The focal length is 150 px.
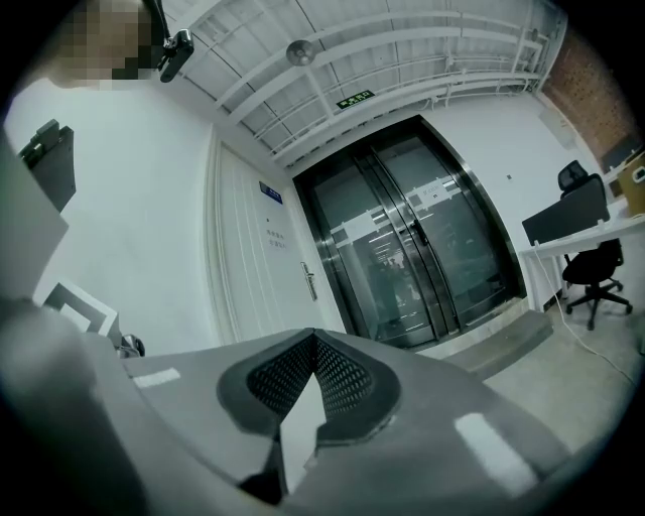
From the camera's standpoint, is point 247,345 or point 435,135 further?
point 435,135

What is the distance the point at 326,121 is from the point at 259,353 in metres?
1.85

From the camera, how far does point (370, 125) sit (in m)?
1.57

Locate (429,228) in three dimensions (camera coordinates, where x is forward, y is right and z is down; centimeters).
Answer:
(131.1, 108.4, -24.4)

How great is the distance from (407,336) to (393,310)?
30.5 cm

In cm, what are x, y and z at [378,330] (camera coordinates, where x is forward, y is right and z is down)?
(140.7, 59.2, 79.5)

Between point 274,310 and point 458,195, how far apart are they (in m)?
1.98

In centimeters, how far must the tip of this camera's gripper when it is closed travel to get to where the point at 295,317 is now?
88.3

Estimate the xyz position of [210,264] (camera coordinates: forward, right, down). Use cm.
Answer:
(48.7, -40.7, 4.3)

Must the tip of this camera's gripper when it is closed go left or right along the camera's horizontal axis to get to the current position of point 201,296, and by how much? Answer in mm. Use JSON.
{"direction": "left", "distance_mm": 407}

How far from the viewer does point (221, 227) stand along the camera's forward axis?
64.7 cm

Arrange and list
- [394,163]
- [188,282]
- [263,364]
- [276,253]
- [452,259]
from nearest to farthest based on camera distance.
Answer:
[263,364]
[188,282]
[276,253]
[452,259]
[394,163]

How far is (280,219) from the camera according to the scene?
1232 millimetres

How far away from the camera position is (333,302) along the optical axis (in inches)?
56.51

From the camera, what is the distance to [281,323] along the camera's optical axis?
2.544ft

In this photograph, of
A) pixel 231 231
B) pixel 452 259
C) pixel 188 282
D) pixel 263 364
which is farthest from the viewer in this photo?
pixel 452 259

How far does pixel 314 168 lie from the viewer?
72.98 inches

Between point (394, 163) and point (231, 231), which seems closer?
point (231, 231)

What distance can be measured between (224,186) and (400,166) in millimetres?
1750

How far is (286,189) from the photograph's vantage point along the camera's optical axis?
5.202ft

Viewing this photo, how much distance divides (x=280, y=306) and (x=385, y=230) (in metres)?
1.25

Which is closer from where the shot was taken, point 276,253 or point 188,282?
point 188,282

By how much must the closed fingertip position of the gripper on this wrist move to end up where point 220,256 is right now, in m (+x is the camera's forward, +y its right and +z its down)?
(0.453, -0.407, -0.038)

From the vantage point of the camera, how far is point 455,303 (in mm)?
1131

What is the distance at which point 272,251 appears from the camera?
969 mm

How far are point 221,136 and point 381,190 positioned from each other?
1.57 meters

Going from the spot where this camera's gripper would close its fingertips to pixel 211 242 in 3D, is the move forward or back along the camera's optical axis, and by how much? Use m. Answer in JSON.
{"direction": "forward", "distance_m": 0.419}
